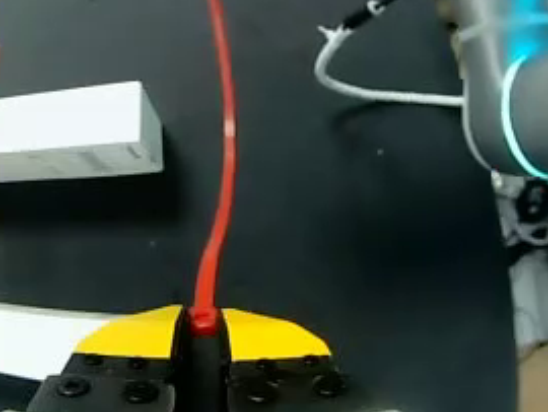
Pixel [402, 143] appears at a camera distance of 0.500 m.
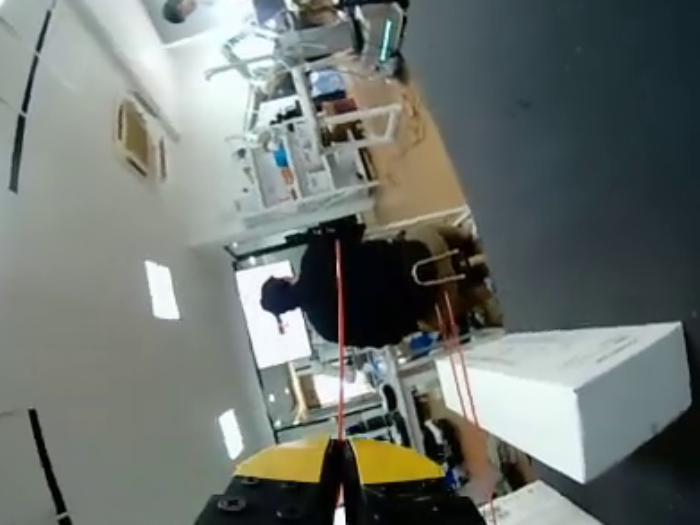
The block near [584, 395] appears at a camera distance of 0.164 m.
